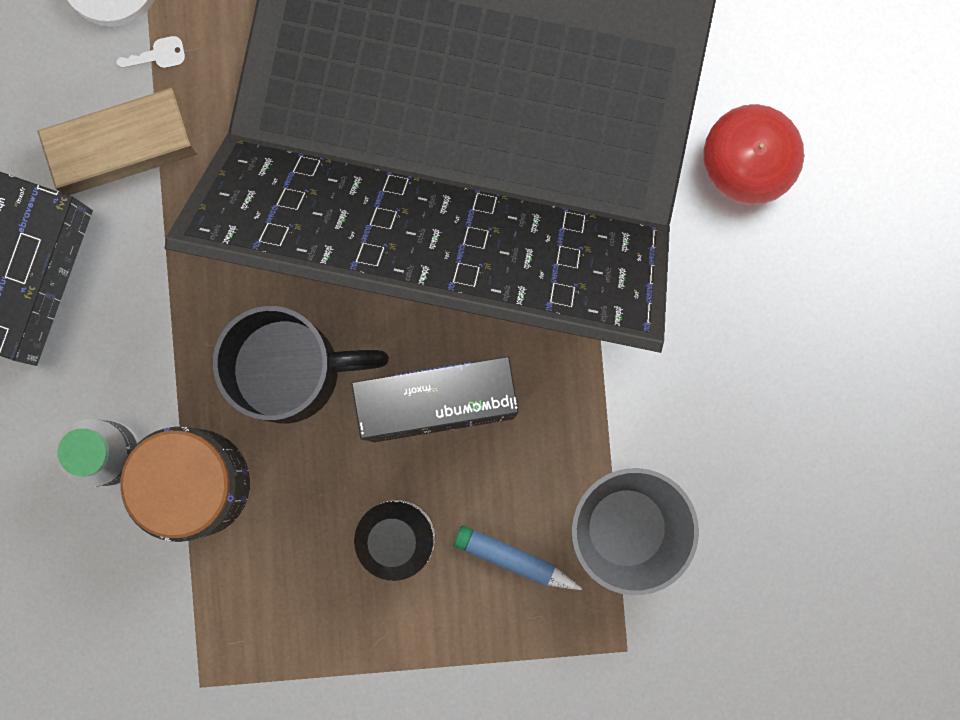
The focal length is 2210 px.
Camera distance of the jar near (184,483)? [m] -> about 1.37 m
Distance between the laptop near (462,155) and the key near (158,54) please
[m] -> about 0.22 m
Kindly provide the distance between the marker near (512,559) and the jar near (184,483). [m] -> about 0.23 m
Checking: how far is pixel (754,406) from my camera right now? [m] -> about 1.49 m
Range to the key near (158,54)? [m] -> about 1.50 m
